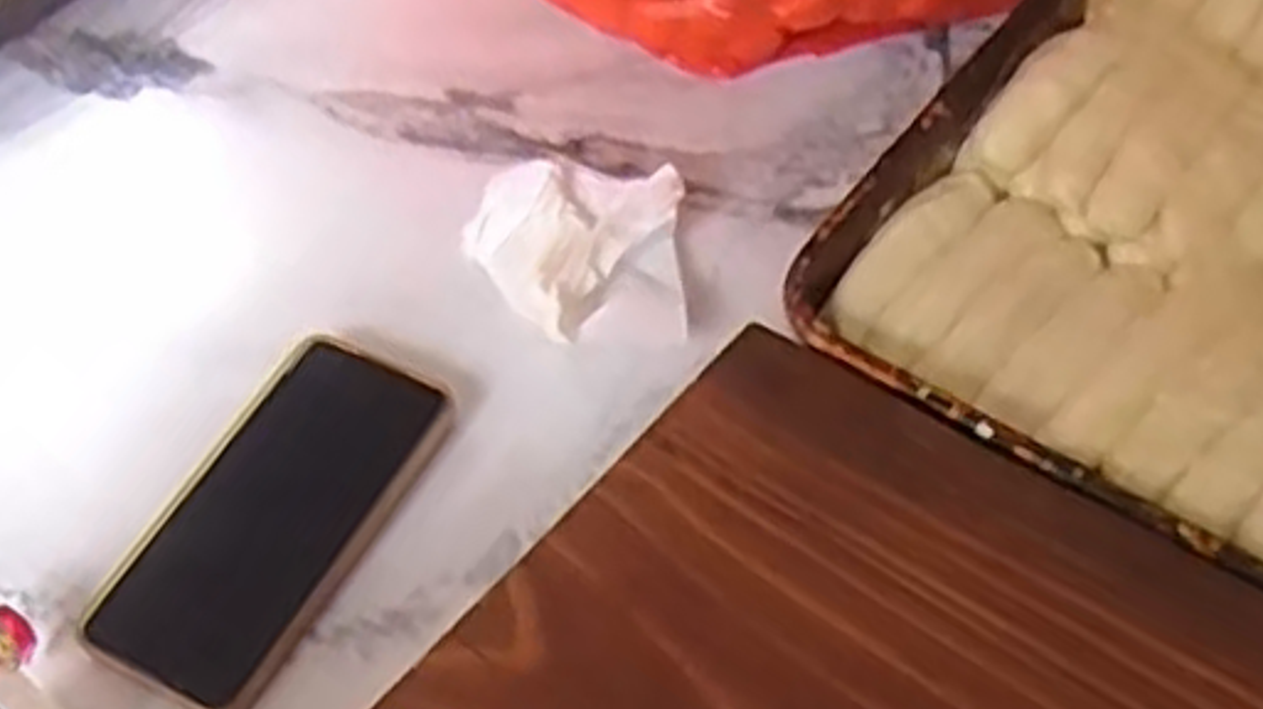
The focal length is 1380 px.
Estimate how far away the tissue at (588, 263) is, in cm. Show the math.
Endpoints: (462, 250), (678, 250)
Actual size ≈ 9.5 cm
Apparent size = 678 - 462 = 216 px
Distance from the camera = focal length · actual size / apparent size = 1380 · 9.5 / 216 = 60.7 cm
